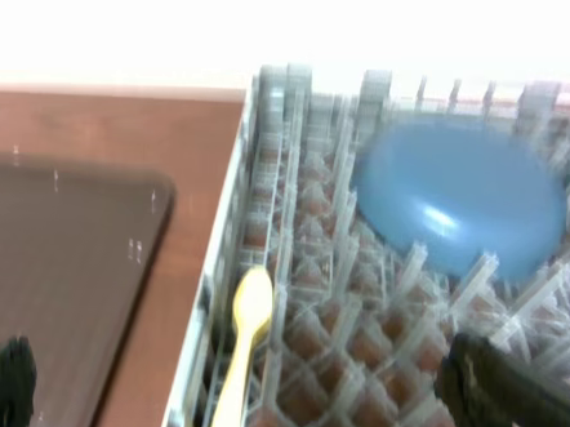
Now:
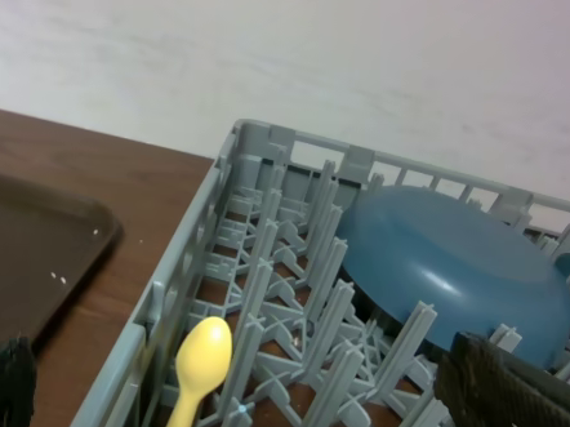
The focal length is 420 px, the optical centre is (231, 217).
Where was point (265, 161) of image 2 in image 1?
[288, 92]
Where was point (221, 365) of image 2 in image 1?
[265, 309]
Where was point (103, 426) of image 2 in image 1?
[191, 378]
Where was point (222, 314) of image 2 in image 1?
[264, 257]
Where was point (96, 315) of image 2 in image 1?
[169, 272]
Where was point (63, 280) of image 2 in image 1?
[139, 246]
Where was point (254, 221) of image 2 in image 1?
[285, 158]
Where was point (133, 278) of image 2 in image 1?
[191, 234]
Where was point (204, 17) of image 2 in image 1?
out of view
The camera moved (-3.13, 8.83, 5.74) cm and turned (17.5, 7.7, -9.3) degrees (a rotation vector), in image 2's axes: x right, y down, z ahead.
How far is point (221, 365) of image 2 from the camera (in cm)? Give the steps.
Match in image 1: (265, 309)
Lens distortion: small
Corrected for the turn = (265, 309) rotated by (-17.5, -7.7, 9.3) degrees = (180, 458)
Parallax in y = 458 − 365 = 93 px
Pixels from centre = 458 − 217 = 241 px
Depth = (focal length × move down − pixels from centre × move ahead) ÷ parallax = (420 × 8.83 − 241 × 5.74) ÷ 93 = (3708.6 − 1383.34) ÷ 93 = 2325.26 ÷ 93 = 25.0 cm
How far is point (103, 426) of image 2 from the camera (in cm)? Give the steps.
Match in image 1: (191, 378)
Lens distortion: small
Corrected for the turn = (191, 378) rotated by (-17.5, -7.7, 9.3) degrees = (76, 542)
Parallax in y = 542 − 426 = 116 px
Pixels from centre = 542 − 217 = 325 px
Depth = (focal length × move down − pixels from centre × move ahead) ÷ parallax = (420 × 8.83 − 325 × 5.74) ÷ 116 = (3708.6 − 1865.5) ÷ 116 = 1843.1 ÷ 116 = 15.9 cm
